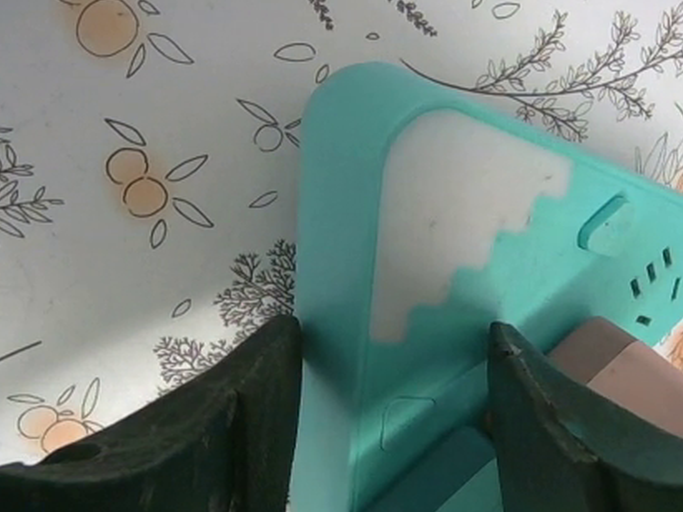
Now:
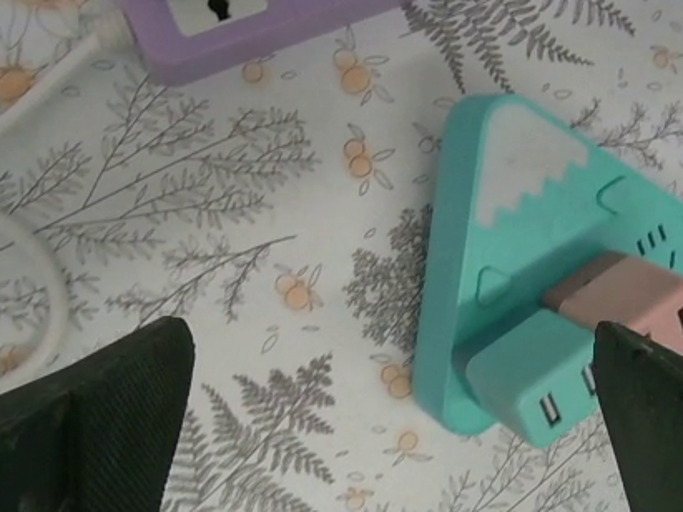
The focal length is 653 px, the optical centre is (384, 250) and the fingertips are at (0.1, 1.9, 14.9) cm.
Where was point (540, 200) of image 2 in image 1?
[486, 270]
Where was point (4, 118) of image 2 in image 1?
out of view
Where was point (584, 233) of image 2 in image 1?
[554, 297]
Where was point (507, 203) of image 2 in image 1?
[429, 297]
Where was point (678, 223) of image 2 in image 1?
out of view
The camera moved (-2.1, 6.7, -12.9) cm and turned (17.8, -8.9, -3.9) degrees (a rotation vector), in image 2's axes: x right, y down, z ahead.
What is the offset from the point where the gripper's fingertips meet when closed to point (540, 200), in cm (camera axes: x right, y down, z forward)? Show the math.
Same point in image 1: (486, 270)
Lens distortion: small
Corrected for the turn = (486, 270) rotated by (-17.8, 8.9, 3.9) degrees = (595, 499)
Shift in y = 499 - 200 = 299 px
Pixels from centre = 499 - 250 = 249 px
Depth = (focal length * move down - pixels from centre * move ahead) / shift = (653 * 6.7 - 249 * (-12.9)) / 299 = (4375.1 - (-3212.1)) / 299 = 7587.2 / 299 = 25.4 cm
Right of the camera = (x - centre x) * depth / focal length = (540 - 384) * 25.4 / 653 = 6.1 cm
Down from the camera = (y - centre y) * depth / focal length = (200 - 250) * 25.4 / 653 = -1.9 cm
Offset = (right, down, depth) - fingertips = (6.1, -1.9, 25.4) - (0.1, 1.9, 14.9) = (6.0, -3.8, 10.5) cm
Between the fingers? no
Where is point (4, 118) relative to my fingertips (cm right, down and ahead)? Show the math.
Same point in image 1: out of view, so can't triangulate
Depth by eye ≈ 23.5 cm
Right of the camera = (x - centre x) * depth / focal length = (4 - 384) * 23.5 / 653 = -13.7 cm
Down from the camera = (y - centre y) * depth / focal length = (118 - 250) * 23.5 / 653 = -4.8 cm
Offset = (right, down, depth) - fingertips = (-13.7, -4.8, 23.5) - (0.1, 1.9, 14.9) = (-13.8, -6.7, 8.6) cm
Between the fingers? no
